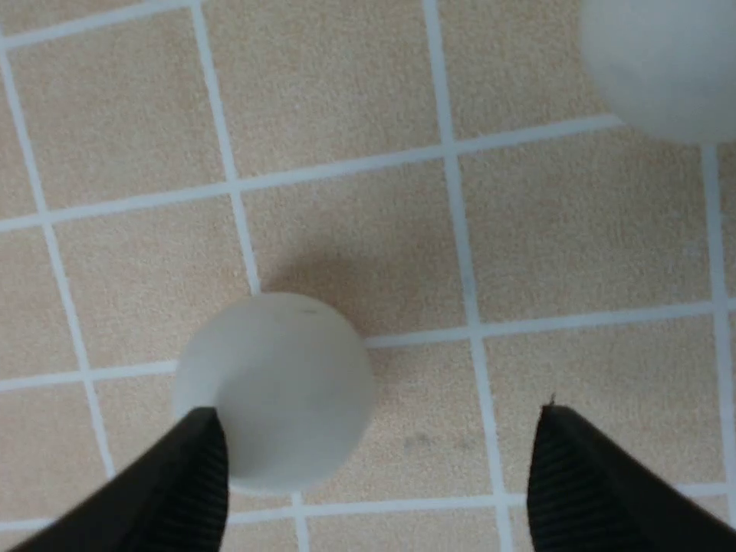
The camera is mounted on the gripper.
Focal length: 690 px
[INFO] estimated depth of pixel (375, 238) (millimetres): 149
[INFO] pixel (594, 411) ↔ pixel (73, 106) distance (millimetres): 133
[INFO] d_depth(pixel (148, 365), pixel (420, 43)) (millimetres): 28
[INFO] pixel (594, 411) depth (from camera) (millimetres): 148
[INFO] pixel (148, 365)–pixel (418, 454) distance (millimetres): 68
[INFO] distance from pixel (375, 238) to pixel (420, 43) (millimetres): 41
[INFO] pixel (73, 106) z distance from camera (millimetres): 156
